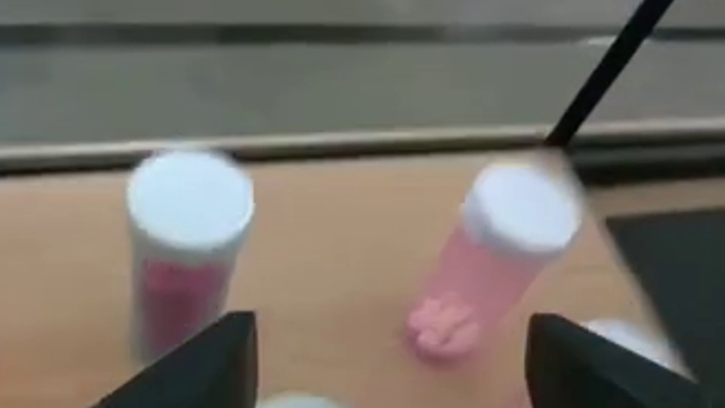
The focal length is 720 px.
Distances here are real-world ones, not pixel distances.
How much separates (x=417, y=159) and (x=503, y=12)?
5.920 ft

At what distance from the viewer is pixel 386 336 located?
20.9 cm

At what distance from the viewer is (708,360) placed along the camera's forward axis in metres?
0.294

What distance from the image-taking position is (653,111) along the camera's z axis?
6.022 feet

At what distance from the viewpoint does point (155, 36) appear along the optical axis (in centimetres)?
156.8

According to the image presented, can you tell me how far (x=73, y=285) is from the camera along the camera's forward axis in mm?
192

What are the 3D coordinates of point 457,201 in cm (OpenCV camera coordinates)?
(3.3, -0.1, 25.0)

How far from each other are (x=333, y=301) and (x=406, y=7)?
68.43 inches

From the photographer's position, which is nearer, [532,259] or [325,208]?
[532,259]

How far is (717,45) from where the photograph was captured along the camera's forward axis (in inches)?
83.04

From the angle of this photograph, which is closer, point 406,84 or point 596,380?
point 596,380

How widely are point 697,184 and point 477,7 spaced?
1.666 meters

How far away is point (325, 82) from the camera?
1606mm

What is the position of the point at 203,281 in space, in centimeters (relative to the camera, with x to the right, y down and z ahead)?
(-3.4, 1.7, 15.2)

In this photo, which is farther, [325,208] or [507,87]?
[507,87]

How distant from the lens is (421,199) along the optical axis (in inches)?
9.70

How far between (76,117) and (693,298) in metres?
1.287

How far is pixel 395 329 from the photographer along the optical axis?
0.693ft

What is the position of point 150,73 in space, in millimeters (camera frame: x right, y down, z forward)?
(-447, -274, 1493)

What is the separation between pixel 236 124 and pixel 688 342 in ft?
4.104

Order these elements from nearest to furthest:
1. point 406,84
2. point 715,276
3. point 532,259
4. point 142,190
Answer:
point 142,190, point 532,259, point 715,276, point 406,84

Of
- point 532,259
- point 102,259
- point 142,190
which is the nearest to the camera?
point 142,190
